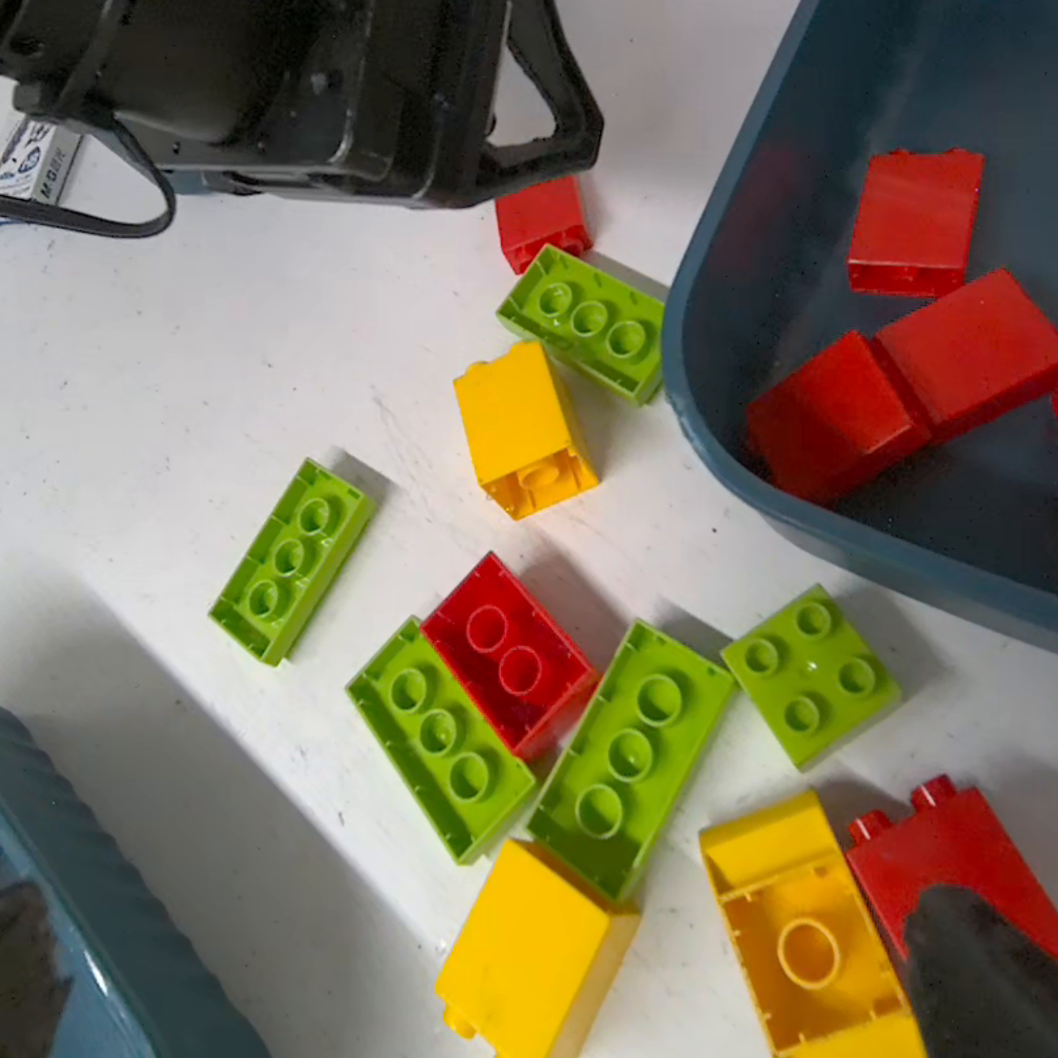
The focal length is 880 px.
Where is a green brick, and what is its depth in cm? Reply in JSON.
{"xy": [644, 731], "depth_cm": 24.5}
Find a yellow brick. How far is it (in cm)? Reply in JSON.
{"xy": [521, 437], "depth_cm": 27.2}
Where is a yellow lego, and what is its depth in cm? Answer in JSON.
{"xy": [801, 927], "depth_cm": 20.4}
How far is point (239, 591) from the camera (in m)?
0.320
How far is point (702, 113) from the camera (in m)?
0.333
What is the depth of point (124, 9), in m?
0.169
